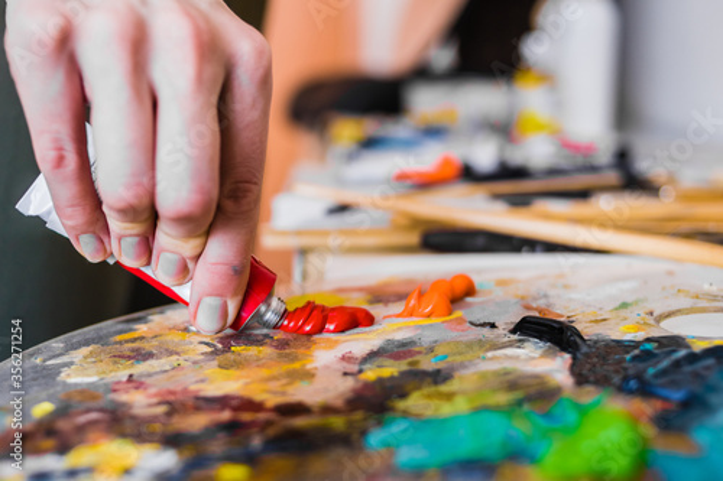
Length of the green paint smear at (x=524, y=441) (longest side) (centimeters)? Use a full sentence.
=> At full length, the green paint smear at (x=524, y=441) measures close to 7.5 centimeters.
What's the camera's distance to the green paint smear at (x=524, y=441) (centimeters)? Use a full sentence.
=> The green paint smear at (x=524, y=441) has a depth from the camera of 28.1 centimeters.
